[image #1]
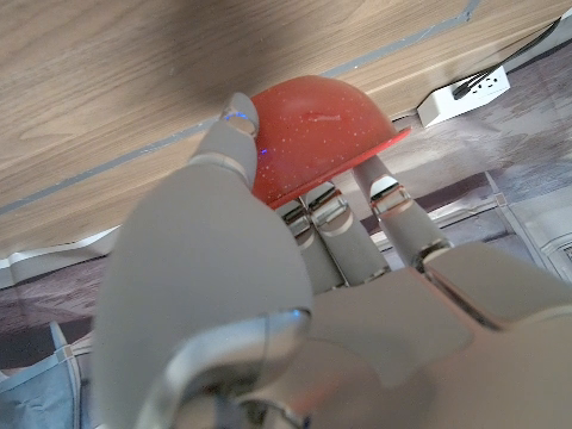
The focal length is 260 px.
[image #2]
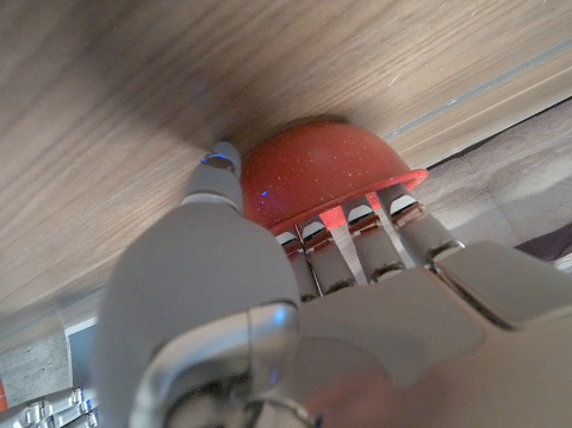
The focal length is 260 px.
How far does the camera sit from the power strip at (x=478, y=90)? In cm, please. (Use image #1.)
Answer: 51.1
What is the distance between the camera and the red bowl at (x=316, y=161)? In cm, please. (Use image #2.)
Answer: 12.1
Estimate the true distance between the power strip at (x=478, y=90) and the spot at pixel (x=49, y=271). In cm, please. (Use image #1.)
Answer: 92.8
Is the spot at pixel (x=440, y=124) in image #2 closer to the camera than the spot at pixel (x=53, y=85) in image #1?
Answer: No
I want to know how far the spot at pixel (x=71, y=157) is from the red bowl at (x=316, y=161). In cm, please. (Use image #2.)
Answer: 10.0
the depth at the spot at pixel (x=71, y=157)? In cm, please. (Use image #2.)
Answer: 11.1
